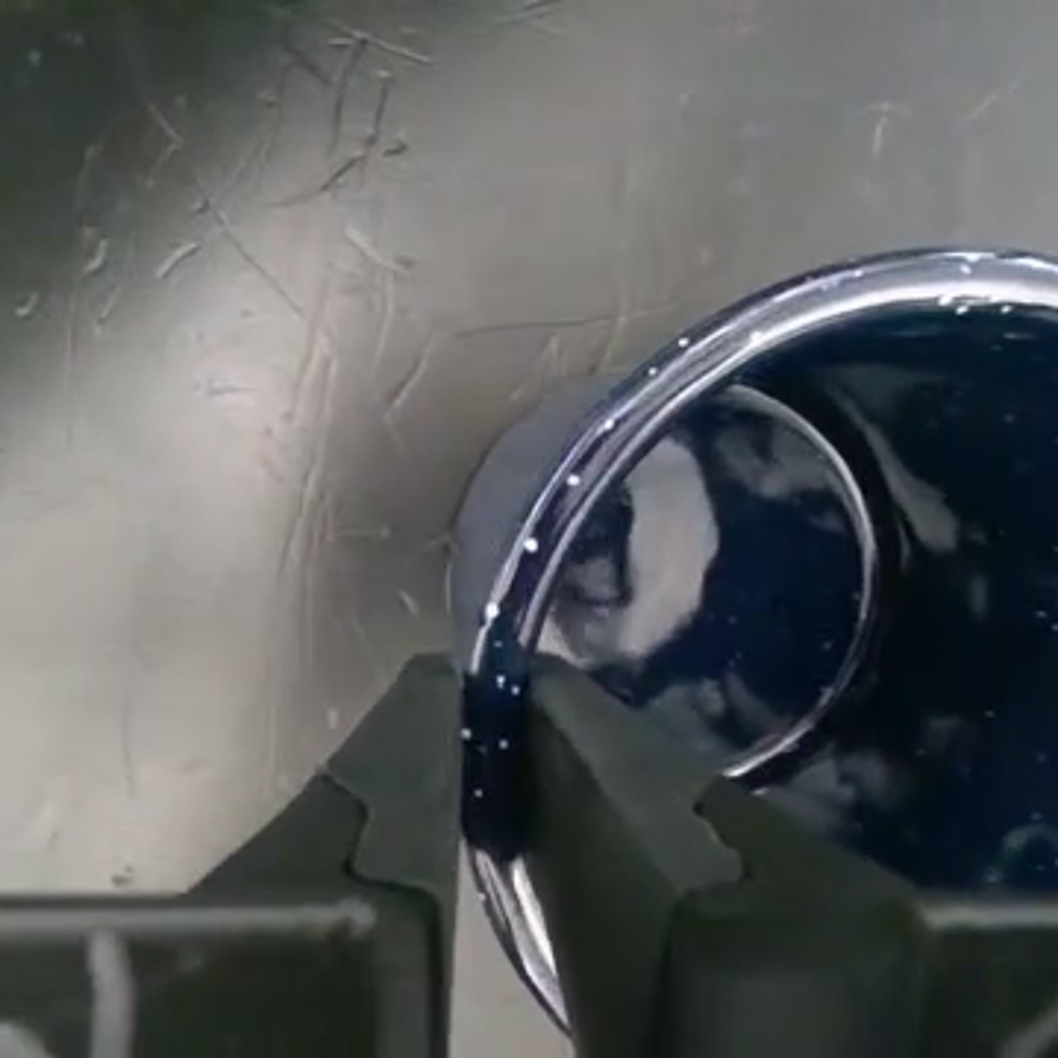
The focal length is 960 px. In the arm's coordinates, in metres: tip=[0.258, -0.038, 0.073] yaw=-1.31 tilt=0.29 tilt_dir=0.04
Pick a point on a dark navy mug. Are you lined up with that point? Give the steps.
Dark navy mug: at (927, 589)
Going straight down, the gripper lands at: (431, 609)
Error right in the picture: about 0.080 m
Error up in the picture: about 0.006 m
Picture right, in the arm's axes = (cos(yaw), sin(yaw)) = (cos(-1.31), sin(-1.31)) = (0.258, -0.966)
Picture up, in the arm's axes = (-sin(yaw), cos(yaw)) = (0.966, 0.258)
Move = error right * picture right + error up * picture up = 0.080 * (0.258, -0.966) + 0.006 * (0.966, 0.258) = (0.026, -0.076) m
New position = tip + move = (0.258, -0.038) + (0.026, -0.076) = (0.284, -0.114) m
Distance to move = sqrt(0.026^2 + (-0.076)^2) = 0.080 m
Lined up (within 0.02 m)? 0.080 >= 0.02, so no
